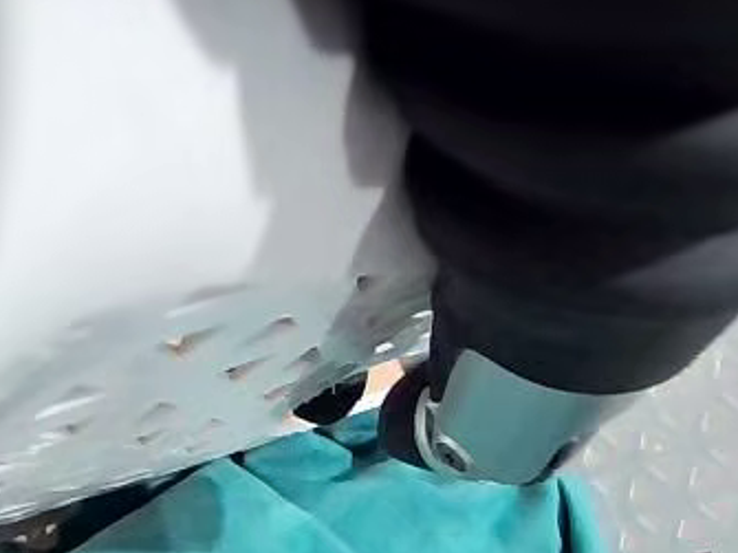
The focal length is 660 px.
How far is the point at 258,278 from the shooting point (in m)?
0.06

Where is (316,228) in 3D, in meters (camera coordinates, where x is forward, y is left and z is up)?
(0.066, 0.005, 0.005)

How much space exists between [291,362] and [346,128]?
3.8 centimetres

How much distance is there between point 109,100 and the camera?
4.9 centimetres

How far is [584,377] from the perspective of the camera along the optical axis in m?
0.07

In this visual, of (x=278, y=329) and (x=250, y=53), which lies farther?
(x=278, y=329)

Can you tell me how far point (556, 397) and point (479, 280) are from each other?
1.9cm

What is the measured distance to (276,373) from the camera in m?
0.09

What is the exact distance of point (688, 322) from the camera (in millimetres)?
68

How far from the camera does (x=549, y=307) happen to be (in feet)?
0.22

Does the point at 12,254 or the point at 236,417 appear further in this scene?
the point at 236,417

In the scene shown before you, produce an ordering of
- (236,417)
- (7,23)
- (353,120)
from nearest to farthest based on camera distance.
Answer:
(7,23) → (353,120) → (236,417)

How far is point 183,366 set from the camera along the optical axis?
0.244 feet

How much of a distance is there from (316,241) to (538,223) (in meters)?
0.02

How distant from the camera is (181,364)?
7.3cm

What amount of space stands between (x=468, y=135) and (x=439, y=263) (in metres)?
0.02

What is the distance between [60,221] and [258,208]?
0.02 metres

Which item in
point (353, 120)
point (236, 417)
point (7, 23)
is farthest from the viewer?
point (236, 417)

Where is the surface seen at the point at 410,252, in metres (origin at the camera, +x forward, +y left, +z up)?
(0.075, -0.004, 0.003)

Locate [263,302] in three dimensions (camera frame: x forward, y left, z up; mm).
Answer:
(68, 11, -3)

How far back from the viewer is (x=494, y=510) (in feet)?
0.52

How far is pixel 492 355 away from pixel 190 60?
0.05m

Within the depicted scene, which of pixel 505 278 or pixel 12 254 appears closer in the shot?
pixel 12 254
